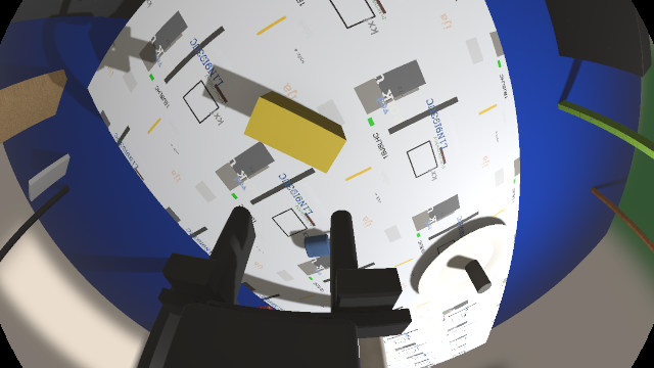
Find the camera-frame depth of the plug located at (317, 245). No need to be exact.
32 centimetres from the camera.
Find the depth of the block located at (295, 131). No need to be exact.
20 centimetres from the camera.
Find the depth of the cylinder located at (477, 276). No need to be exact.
36 centimetres from the camera.
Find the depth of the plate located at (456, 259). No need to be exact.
38 centimetres from the camera.
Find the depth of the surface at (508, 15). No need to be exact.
60 centimetres from the camera.
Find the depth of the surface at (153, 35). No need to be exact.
18 centimetres from the camera.
